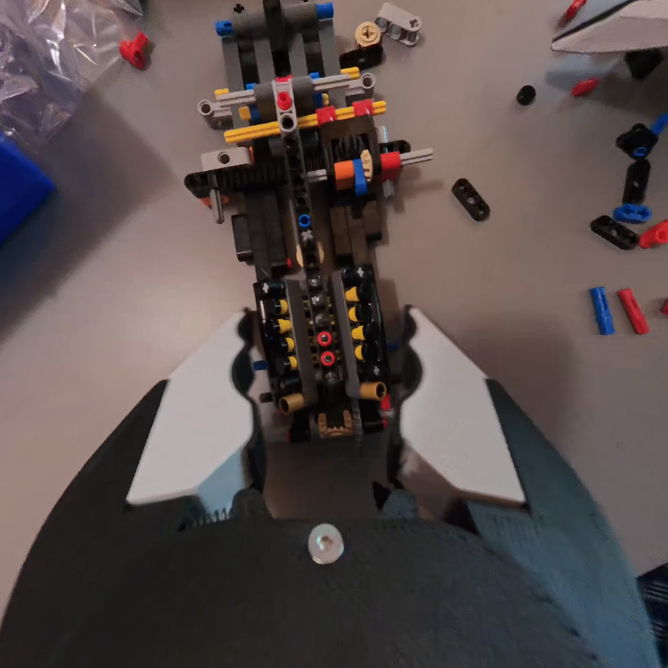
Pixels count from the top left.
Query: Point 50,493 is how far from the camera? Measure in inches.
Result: 5.8 inches
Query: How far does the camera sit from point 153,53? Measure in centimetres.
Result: 15.6 centimetres
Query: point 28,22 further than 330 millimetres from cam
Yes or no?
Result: no
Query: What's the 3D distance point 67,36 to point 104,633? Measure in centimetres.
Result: 24.7 centimetres
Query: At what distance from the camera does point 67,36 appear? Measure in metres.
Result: 0.151 metres
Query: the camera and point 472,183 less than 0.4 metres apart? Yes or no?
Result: yes
